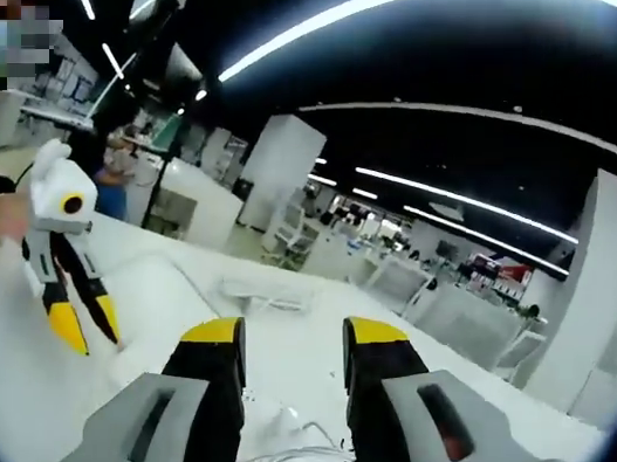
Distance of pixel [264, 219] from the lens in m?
4.72 m
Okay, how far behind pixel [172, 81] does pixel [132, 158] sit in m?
0.25 m
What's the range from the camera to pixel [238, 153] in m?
5.21 m
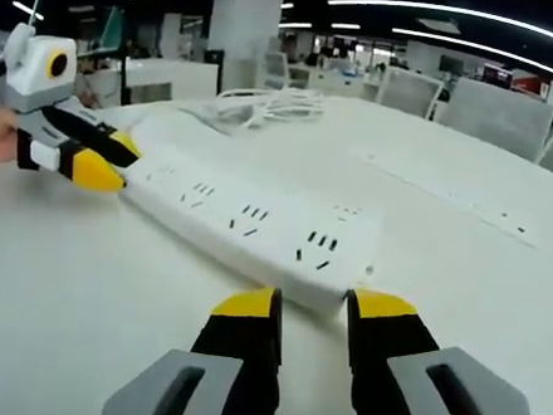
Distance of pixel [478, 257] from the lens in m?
0.18 m
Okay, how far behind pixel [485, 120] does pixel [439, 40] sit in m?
2.62 m
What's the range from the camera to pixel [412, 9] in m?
3.23 m
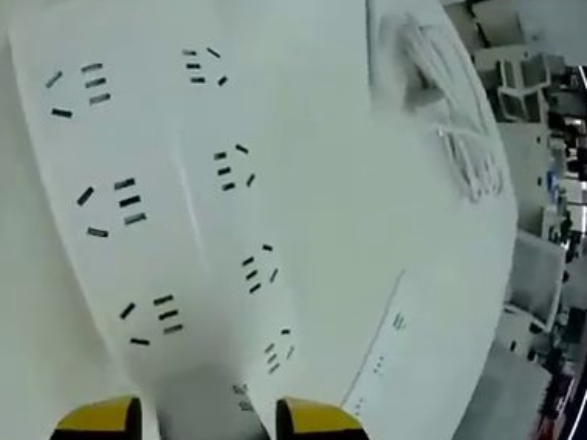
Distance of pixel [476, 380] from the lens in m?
0.62 m
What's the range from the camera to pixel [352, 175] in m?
0.23 m
